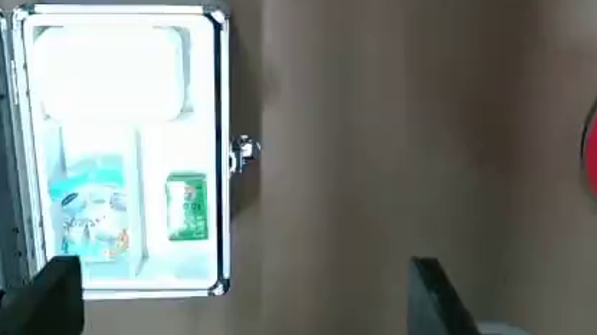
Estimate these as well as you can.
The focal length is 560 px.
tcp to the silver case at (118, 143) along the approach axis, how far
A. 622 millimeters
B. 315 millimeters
B.
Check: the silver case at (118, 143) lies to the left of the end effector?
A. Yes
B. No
A.
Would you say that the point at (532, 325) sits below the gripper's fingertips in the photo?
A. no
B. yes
B.
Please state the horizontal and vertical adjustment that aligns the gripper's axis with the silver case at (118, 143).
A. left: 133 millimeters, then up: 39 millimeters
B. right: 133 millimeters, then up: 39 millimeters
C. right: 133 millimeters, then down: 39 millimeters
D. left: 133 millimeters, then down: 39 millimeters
D.
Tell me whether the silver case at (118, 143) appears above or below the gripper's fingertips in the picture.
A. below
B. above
B.
